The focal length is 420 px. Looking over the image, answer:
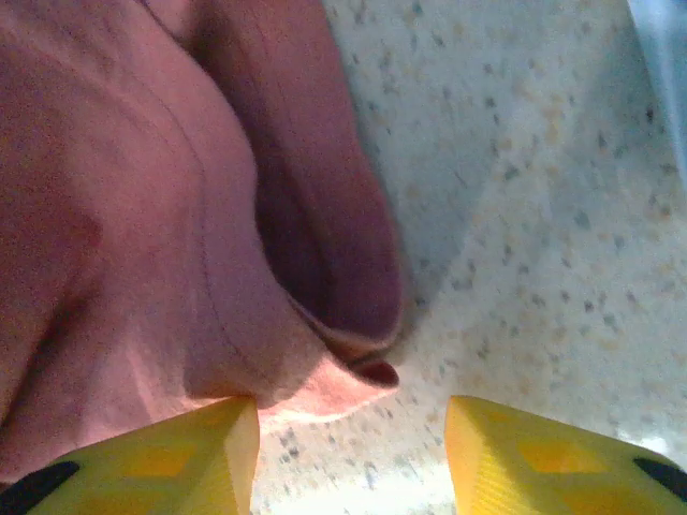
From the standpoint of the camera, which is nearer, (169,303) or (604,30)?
(604,30)

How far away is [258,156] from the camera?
0.327 feet

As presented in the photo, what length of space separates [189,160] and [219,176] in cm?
1.1

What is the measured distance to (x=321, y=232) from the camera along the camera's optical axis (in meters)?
0.100

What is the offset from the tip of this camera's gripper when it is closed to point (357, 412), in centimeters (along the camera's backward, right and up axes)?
(-1.4, 0.2, -0.4)

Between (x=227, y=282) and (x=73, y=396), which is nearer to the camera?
(x=227, y=282)

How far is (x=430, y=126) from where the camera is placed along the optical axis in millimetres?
90

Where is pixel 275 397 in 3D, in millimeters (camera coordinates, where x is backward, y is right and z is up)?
(-93, -16, -30)

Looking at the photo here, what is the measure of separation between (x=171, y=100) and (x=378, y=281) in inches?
2.60

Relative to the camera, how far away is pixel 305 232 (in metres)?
0.101

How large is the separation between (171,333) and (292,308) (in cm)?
3.9

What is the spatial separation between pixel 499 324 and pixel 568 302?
0.049ft

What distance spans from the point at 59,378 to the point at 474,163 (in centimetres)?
12.6

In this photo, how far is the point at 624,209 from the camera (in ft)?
0.274

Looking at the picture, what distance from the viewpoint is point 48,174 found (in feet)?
0.374

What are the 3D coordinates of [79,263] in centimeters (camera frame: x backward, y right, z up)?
(-11.8, -7.5, 0.0)

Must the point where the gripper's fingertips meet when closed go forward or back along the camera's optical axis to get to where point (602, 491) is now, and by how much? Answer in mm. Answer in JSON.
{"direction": "back", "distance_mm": 35}

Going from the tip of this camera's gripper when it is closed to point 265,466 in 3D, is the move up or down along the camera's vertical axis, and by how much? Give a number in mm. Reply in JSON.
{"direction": "down", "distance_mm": 23}

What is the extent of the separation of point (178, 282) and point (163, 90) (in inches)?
1.85

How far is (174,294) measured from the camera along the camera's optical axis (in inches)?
4.22

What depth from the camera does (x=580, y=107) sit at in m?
0.082

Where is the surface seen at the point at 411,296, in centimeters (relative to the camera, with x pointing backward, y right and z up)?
(-9.8, 1.5, -0.8)

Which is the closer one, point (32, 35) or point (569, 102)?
point (569, 102)

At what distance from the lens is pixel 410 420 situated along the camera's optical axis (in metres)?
0.103

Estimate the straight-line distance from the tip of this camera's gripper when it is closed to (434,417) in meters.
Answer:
0.022
